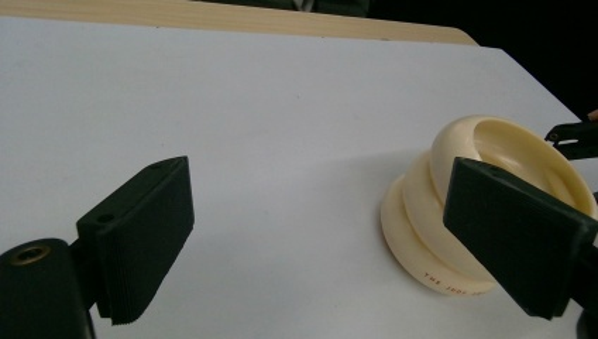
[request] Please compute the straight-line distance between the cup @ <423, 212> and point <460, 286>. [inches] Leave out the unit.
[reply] 2.3
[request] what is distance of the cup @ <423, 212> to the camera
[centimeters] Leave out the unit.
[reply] 19.6
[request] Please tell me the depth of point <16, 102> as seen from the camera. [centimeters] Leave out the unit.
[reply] 22.2
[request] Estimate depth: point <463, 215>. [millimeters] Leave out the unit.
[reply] 96
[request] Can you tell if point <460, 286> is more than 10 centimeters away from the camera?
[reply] Yes.
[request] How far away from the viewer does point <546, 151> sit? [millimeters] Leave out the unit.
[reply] 211
